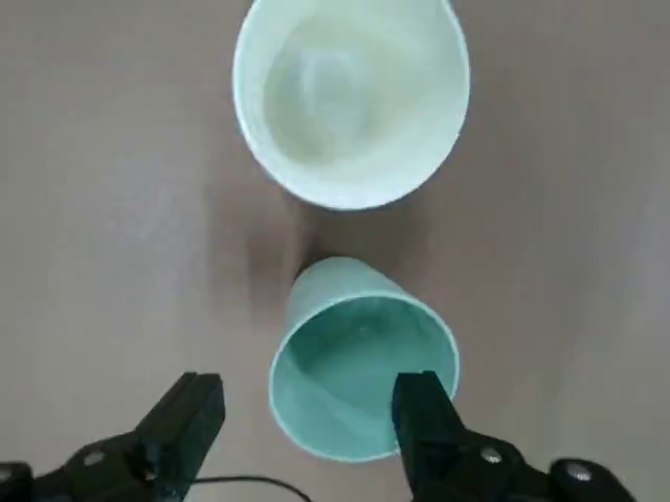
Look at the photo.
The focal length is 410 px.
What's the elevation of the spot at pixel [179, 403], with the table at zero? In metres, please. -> 0.119
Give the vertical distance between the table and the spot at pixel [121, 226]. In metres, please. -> 0.000
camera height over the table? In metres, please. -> 0.221
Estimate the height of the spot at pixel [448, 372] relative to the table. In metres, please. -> 0.079
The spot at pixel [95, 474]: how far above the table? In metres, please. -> 0.145
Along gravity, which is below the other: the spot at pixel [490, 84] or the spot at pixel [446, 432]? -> spot at pixel [490, 84]
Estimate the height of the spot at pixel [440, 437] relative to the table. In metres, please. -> 0.143
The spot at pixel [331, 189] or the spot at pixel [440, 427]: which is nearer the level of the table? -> spot at pixel [331, 189]
